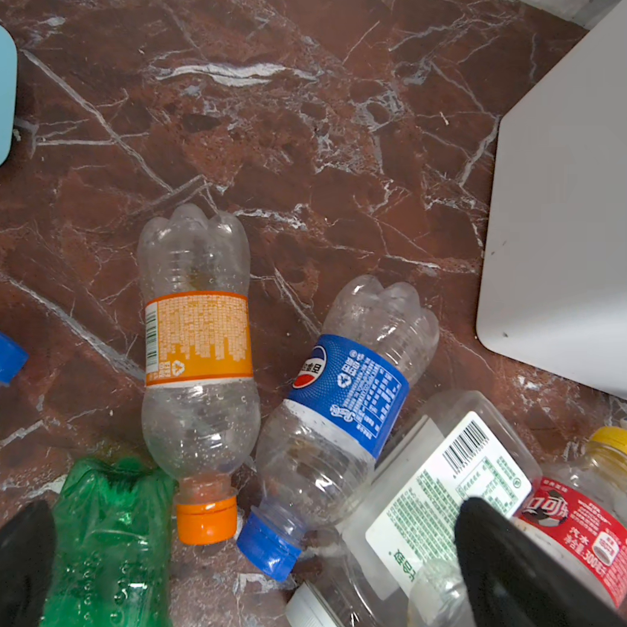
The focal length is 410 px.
If this photo were rotated 90 degrees counterclockwise, would the blue-capped bottle at x=328, y=429 be above or below the green bottle at x=107, y=607?
=> above
Project the centers of the blue-capped bottle at x=328, y=429 and the green bottle at x=107, y=607 onto the image's horizontal axis. Which end of the resulting interval, right or left, comes from the green bottle at x=107, y=607?
=> left
